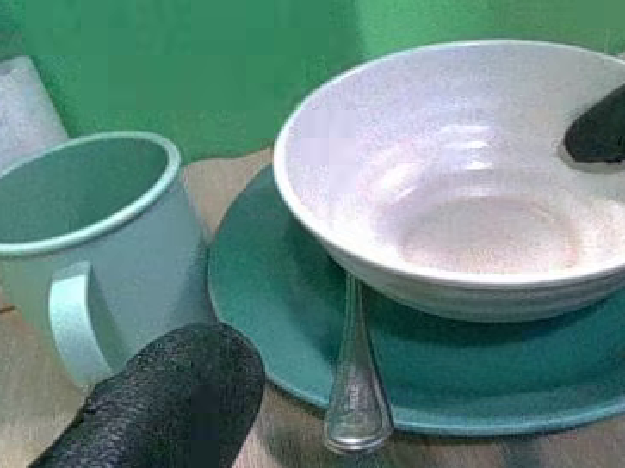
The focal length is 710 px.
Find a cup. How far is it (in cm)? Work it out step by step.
Location: (88, 233)
Opposite edges: (10, 298), (189, 202)
Size in the image = sqrt((189 - 10)^2 + (298 - 202)^2) = 203 px
Physical size: about 6.9 cm
Distance from the camera = focal length * physical size / size in the image = 710 * 6.9 / 203 = 24.1 cm
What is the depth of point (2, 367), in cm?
30.0
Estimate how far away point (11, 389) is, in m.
0.288
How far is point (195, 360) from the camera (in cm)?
8.5
